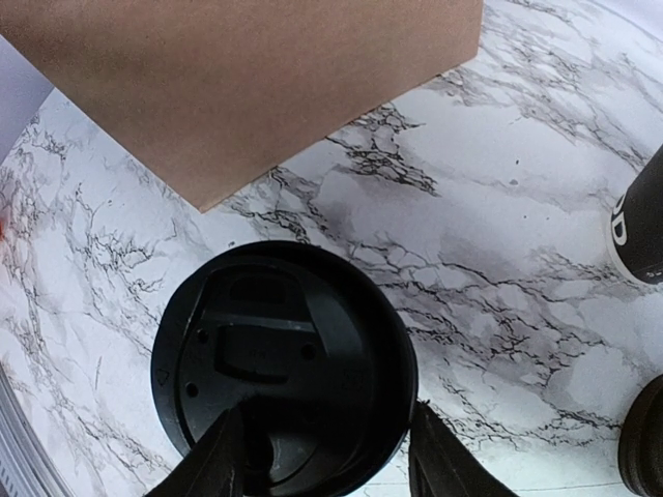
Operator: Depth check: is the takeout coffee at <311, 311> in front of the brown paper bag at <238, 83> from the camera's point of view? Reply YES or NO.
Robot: YES.
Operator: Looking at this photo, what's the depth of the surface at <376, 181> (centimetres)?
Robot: 24 cm.
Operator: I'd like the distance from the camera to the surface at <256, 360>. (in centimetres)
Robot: 10 cm.
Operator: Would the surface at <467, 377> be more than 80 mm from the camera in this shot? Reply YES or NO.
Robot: YES.
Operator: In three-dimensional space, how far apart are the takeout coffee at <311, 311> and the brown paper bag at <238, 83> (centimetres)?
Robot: 15 cm.
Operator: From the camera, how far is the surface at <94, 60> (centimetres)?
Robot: 13 cm.
